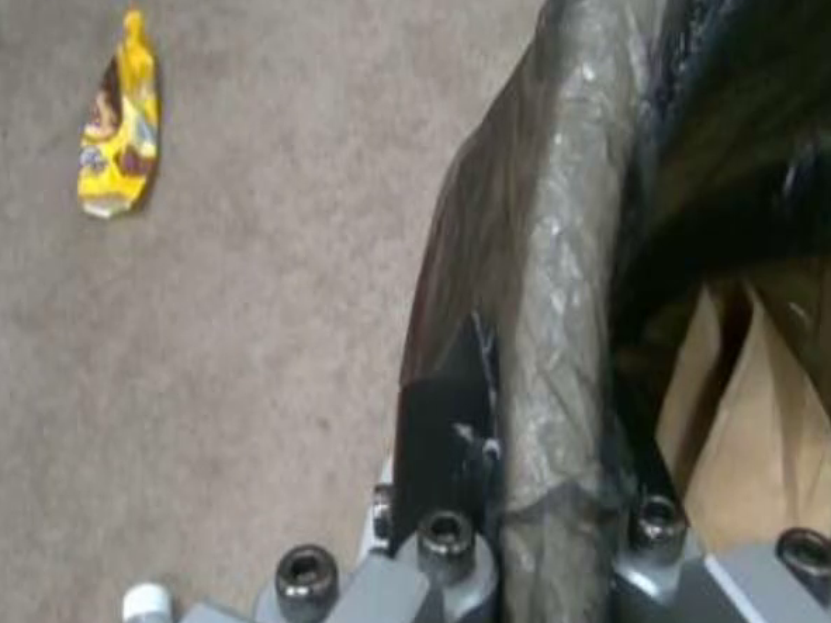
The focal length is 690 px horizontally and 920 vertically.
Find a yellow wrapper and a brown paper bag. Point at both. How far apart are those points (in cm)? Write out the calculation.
Yellow wrapper: pixel (117, 163), depth ≈ 68.6 cm
Brown paper bag: pixel (750, 445), depth ≈ 27.6 cm
Offset across the image ≈ 46.4 cm
Depth offset = 68.6 - 27.6 = 41.0 cm
Distance = sqrt(offset across the image^2 + depth offset^2) = sqrt(46.4^2 + 41.0^2) = 61.9 cm
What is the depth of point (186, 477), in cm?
56.0
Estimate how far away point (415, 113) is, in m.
0.751
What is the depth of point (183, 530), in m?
0.541
